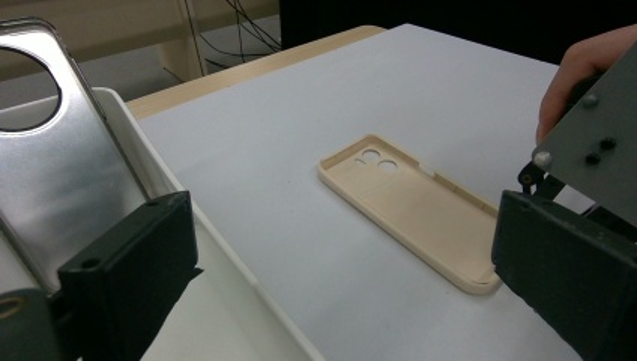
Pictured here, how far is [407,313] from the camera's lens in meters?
0.206

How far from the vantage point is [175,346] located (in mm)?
189

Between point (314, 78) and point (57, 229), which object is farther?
point (314, 78)

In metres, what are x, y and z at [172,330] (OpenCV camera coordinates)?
(-0.088, 0.090, 0.196)

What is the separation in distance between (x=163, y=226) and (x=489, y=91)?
0.458 m

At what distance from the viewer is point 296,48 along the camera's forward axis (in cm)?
59.1

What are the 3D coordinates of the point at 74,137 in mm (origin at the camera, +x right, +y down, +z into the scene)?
(-162, -29, 215)

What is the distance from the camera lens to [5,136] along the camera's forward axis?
0.647ft

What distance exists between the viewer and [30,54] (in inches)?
8.16

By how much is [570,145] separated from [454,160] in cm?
19.6

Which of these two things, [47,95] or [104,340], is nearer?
[104,340]

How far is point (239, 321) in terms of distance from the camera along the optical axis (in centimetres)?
19.4

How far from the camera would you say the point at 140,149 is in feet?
0.670

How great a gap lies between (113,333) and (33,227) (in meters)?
0.194

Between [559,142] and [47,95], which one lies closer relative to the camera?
[559,142]

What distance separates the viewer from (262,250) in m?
0.241

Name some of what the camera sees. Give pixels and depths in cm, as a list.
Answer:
- case (410, 203): 27.7 cm
- silvery metal plate (53, 164): 20.7 cm

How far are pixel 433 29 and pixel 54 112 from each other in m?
1.235
